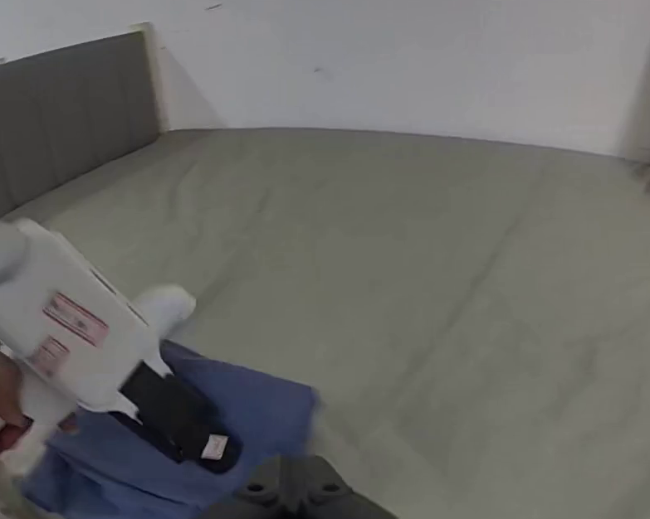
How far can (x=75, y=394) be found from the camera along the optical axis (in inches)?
9.12

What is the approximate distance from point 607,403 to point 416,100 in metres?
1.01

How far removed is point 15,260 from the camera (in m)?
0.21

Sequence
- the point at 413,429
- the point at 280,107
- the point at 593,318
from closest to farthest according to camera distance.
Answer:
the point at 413,429 → the point at 593,318 → the point at 280,107

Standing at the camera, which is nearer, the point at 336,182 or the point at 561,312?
the point at 561,312

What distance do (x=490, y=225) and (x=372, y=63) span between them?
2.253 ft

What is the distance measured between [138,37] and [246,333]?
1.23 metres

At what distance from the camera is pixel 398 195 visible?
880 mm

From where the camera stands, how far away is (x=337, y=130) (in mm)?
1332

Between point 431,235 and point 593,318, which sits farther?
point 431,235

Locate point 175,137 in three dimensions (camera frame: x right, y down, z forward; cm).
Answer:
(-47.2, -39.3, 142.0)

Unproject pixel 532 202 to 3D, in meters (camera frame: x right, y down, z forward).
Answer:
(0.392, -0.107, 0.834)

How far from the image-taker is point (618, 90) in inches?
40.25

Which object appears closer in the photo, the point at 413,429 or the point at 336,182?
the point at 413,429

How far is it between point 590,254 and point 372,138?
711 millimetres

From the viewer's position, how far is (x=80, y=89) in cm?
114.3

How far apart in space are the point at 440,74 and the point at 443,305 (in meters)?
0.83

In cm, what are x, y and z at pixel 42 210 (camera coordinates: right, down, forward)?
(-65.0, -11.5, 95.8)

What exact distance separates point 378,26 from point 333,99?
0.825 ft

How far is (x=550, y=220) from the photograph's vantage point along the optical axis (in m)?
0.76

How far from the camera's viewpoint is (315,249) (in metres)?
0.71

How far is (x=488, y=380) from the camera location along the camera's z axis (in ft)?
1.50

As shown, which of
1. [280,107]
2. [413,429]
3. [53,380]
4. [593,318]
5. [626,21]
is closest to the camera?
[53,380]
